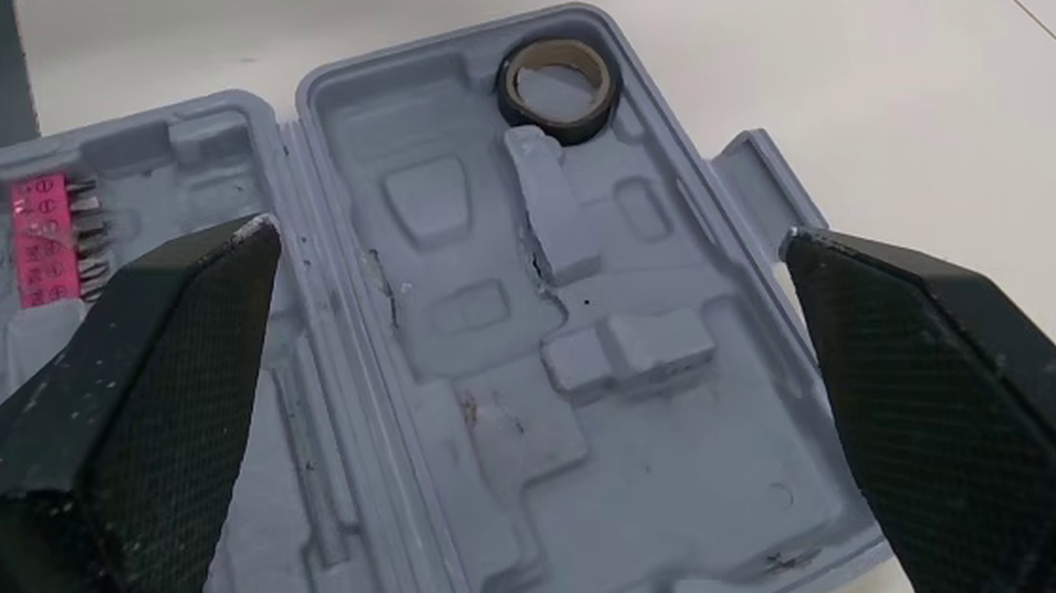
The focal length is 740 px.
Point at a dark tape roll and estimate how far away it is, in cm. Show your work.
Position in the image: (579, 55)
Endpoints: (502, 65), (613, 107)
Span in the image = √((613 − 502)² + (107 − 65)²) = 119 px
Real span ≈ 4.2 cm
Distance = focal length × real span / span in the image = 740 × 4.2 / 119 = 26.1 cm
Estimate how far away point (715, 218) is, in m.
0.235
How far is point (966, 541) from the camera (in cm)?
6.7
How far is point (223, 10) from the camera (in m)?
0.293
